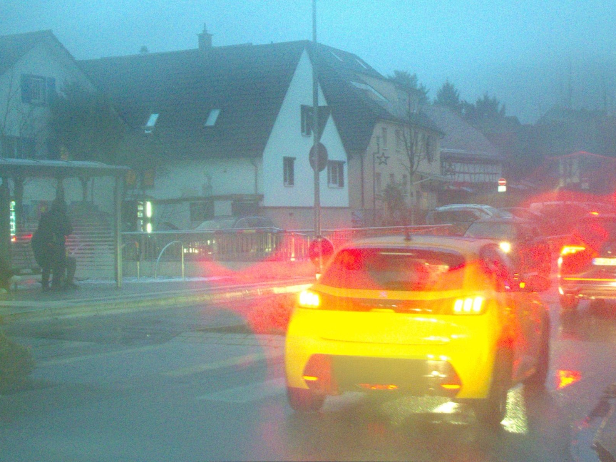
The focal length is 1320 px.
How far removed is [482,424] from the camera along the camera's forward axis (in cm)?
960

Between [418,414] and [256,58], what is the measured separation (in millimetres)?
53444

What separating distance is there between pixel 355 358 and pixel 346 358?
0.07m

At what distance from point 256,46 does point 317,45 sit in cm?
308

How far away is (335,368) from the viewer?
31.6 ft

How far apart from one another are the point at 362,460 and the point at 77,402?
2.62m

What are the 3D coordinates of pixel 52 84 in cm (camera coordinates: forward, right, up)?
(4621, -897, 510)

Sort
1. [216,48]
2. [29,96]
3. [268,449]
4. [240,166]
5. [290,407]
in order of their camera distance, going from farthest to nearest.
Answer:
[216,48] → [240,166] → [29,96] → [290,407] → [268,449]

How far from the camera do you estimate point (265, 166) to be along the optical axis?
2282 inches

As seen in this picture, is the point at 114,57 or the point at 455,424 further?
the point at 114,57

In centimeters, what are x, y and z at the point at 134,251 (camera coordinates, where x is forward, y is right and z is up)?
(3131, -413, -50)

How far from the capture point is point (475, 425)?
31.7 ft

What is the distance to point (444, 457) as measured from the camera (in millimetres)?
9283

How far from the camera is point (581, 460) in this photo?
8.84 metres

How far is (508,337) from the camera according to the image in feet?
32.1

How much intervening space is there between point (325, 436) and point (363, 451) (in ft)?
1.38

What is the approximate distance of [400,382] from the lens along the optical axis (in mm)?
9538

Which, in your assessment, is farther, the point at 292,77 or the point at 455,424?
the point at 292,77

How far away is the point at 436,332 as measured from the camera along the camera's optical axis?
31.3 feet

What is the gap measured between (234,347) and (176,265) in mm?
14915

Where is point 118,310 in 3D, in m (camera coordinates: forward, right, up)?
(20.79, -2.99, -1.24)

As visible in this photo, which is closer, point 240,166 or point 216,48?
point 240,166

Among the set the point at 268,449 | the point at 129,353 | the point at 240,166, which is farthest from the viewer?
the point at 240,166
